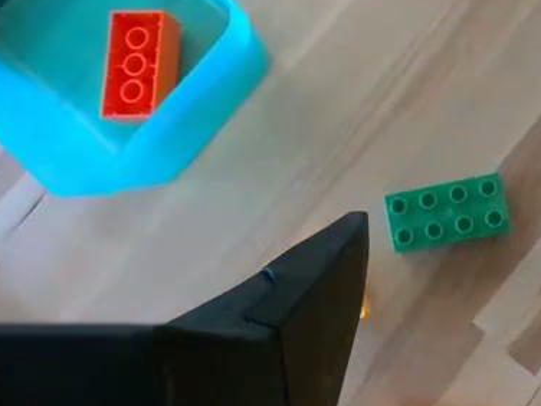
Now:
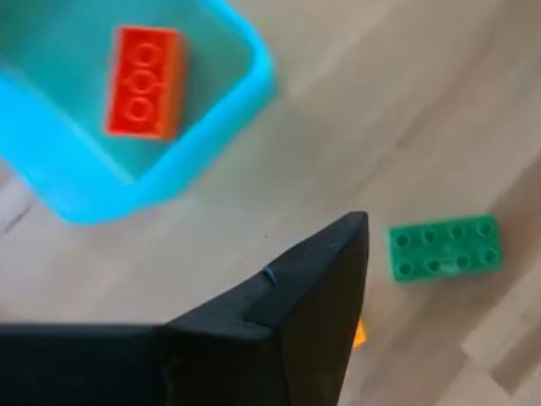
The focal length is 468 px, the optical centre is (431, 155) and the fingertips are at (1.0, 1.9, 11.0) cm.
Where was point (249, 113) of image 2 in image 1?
[238, 85]
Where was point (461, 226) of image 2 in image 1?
[462, 187]
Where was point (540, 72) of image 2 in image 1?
[540, 24]
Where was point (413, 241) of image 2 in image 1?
[410, 205]
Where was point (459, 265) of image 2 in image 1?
[461, 229]
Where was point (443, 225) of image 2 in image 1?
[444, 187]
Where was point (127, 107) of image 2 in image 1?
[120, 90]
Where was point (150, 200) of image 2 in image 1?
[144, 179]
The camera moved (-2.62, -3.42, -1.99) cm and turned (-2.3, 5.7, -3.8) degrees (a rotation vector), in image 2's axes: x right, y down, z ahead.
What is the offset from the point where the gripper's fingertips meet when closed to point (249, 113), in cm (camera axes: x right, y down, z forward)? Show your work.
Match in image 1: (238, 85)
Lens distortion: small
Corrected for the turn = (238, 85) rotated by (2.3, -5.7, 3.8) degrees = (185, 47)
Disparity in y = 47 - 113 = -66 px
Pixels from centre = 47 - 155 = -108 px
Depth = (focal length · move down - pixels from centre · move ahead) / disparity = (468 · (-3.42) - (-108) · (-1.99)) / (-66) = (-1600.56 - 214.92) / (-66) = -1815.48 / (-66) = 27.5 cm
Right of the camera = (x - centre x) · depth / focal length = (249 - 431) · 27.5 / 468 = -10.7 cm
Down from the camera = (y - centre y) · depth / focal length = (113 - 155) · 27.5 / 468 = -2.5 cm
From the fingertips = (right, down, depth) - fingertips = (-10.7, -2.5, 27.5) - (1.0, 1.9, 11.0) = (-11.7, -4.4, 16.5) cm
Would closing now pinch that exact spot? no
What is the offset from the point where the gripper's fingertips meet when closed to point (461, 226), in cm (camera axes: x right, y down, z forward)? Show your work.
Match in image 1: (462, 187)
Lens distortion: small
Corrected for the turn = (462, 187) rotated by (2.3, -5.7, 3.8) degrees = (414, 169)
Disparity in y = 169 - 226 = -57 px
Pixels from centre = 169 - 155 = 14 px
Depth = (focal length · move down - pixels from centre · move ahead) / disparity = (468 · (-3.42) - 14 · (-1.99)) / (-57) = (-1600.56 - (-27.86)) / (-57) = -1572.7 / (-57) = 27.6 cm
Right of the camera = (x - centre x) · depth / focal length = (461 - 431) · 27.6 / 468 = 1.8 cm
Down from the camera = (y - centre y) · depth / focal length = (226 - 155) · 27.6 / 468 = 4.2 cm
From the fingertips = (right, down, depth) - fingertips = (1.8, 4.2, 27.6) - (1.0, 1.9, 11.0) = (0.8, 2.3, 16.6) cm
Would closing now pinch that exact spot? no
